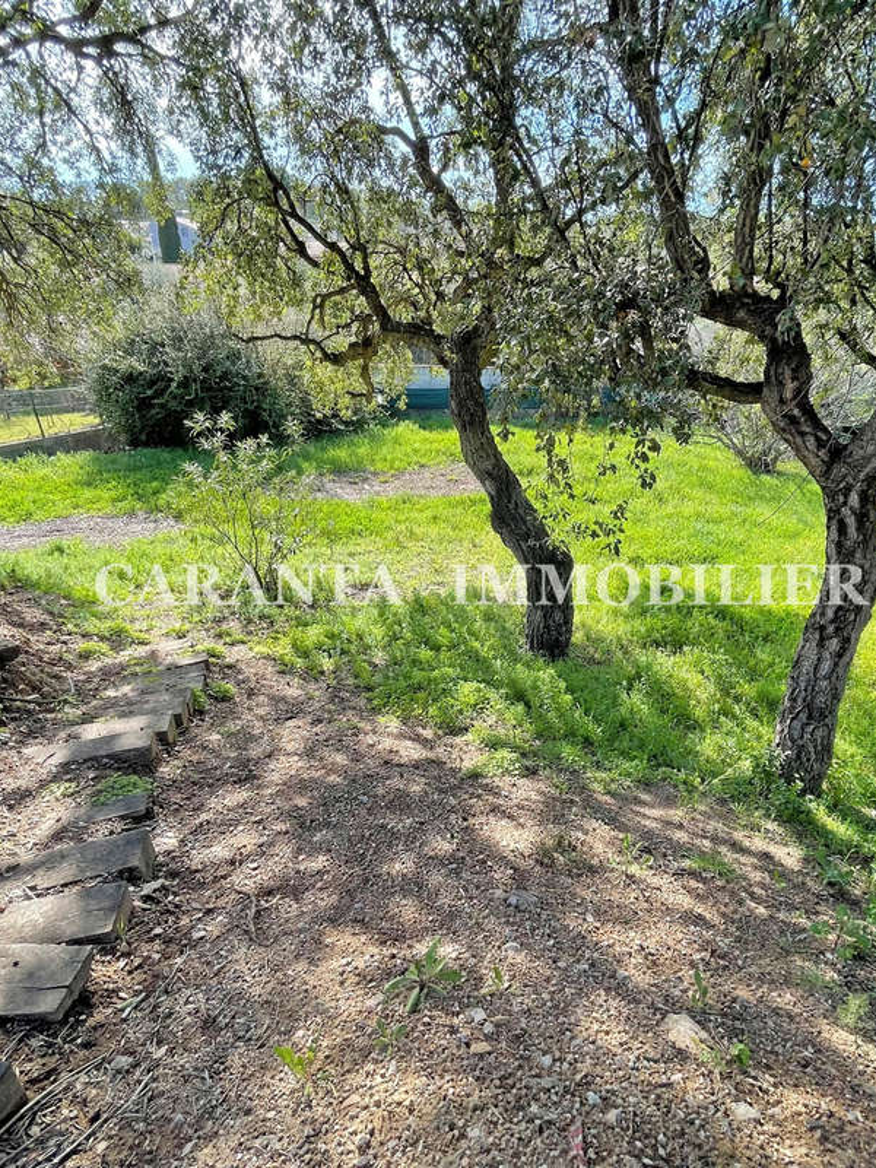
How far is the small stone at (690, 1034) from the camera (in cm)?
181.8
